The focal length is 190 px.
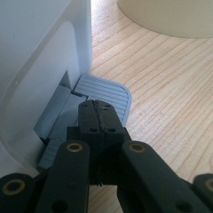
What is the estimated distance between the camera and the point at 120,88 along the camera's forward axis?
0.136 m

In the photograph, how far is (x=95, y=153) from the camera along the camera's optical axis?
0.257ft

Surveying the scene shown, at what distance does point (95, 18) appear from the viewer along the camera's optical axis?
0.620 feet

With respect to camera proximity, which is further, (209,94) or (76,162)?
(209,94)

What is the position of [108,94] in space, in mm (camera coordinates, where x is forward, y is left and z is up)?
(133, -1, 8)

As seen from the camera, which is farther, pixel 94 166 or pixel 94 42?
pixel 94 42

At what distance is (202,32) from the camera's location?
0.166m

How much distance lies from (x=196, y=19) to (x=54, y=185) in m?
0.160

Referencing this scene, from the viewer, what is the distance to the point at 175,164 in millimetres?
119

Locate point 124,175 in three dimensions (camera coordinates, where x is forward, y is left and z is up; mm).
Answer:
(73, -6, -25)

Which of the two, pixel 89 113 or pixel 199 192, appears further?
pixel 89 113

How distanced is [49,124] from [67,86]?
0.031 meters

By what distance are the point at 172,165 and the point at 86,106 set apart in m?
0.063

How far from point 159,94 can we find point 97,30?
8.5cm

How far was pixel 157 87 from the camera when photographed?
0.147 meters

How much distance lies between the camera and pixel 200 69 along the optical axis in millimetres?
155

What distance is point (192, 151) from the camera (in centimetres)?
12.3
